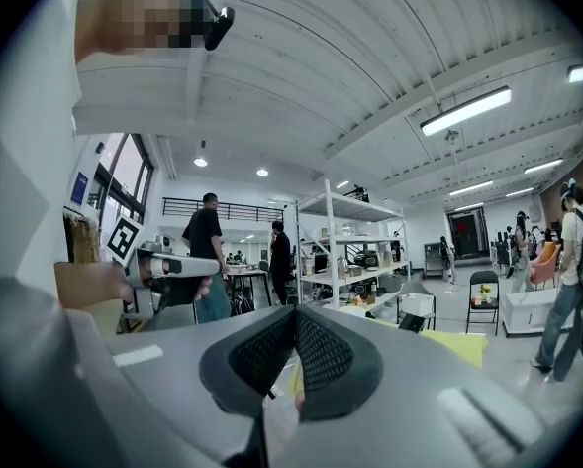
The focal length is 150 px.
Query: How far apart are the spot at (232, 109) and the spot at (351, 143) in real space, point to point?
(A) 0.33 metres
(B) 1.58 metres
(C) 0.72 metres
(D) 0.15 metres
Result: B
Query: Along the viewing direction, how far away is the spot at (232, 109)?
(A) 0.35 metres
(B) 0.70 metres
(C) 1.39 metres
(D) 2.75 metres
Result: C
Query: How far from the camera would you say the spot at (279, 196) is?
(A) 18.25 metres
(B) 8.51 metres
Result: B
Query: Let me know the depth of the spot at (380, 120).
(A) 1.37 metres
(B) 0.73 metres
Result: A
